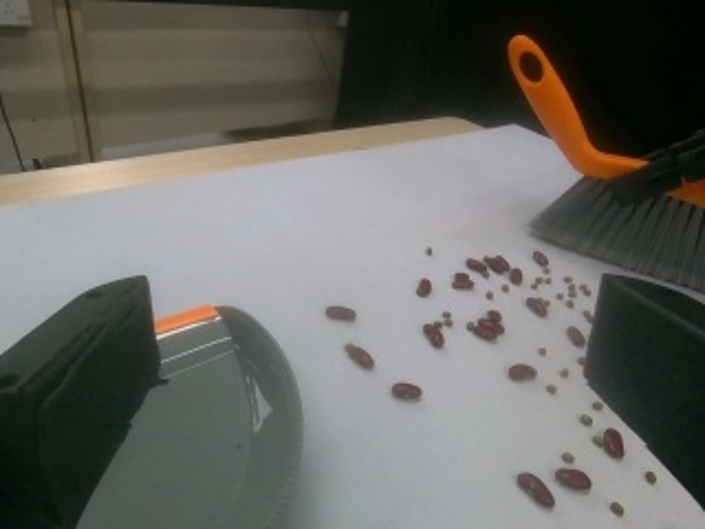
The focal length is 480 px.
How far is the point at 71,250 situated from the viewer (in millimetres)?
296

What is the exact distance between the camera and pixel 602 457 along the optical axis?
23.2 centimetres

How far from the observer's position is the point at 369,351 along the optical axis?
26.6 cm

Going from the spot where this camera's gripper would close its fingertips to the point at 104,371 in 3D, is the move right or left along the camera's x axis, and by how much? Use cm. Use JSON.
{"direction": "left", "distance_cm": 4.1}

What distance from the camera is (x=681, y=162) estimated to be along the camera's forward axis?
33.0 centimetres

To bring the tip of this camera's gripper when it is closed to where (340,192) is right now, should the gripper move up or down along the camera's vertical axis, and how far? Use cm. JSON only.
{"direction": "up", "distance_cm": 7.0}

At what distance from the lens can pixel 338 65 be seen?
5.635 feet

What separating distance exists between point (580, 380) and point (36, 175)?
44.8 cm

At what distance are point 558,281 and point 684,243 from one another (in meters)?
0.16

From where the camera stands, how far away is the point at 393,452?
0.21 metres

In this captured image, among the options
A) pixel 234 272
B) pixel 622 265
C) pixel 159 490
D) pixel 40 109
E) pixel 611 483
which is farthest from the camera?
pixel 40 109

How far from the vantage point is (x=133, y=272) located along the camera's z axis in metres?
0.29

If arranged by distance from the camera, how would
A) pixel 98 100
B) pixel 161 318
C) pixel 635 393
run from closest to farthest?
1. pixel 635 393
2. pixel 161 318
3. pixel 98 100

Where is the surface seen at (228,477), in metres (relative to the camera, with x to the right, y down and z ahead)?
(-0.051, 0.087, 0.192)

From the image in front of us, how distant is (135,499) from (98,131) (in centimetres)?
142.1

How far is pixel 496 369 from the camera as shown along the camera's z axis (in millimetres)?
270

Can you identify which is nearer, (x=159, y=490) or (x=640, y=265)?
(x=159, y=490)

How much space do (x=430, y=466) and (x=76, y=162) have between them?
1.43m

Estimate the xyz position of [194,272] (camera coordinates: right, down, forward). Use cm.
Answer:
(-10.0, 0.5, 29.8)

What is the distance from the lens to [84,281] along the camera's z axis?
27.5cm

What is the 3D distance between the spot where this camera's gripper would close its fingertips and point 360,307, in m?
0.18

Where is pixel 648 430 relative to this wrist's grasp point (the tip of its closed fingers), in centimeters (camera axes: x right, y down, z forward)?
(4.5, 1.9, -3.4)

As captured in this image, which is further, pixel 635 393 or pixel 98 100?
pixel 98 100

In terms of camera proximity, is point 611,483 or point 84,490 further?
point 611,483

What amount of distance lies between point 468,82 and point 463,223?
3.189 feet

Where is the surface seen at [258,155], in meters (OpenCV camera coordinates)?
(-0.102, -0.118, 0.512)

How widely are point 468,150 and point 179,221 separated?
0.36 metres
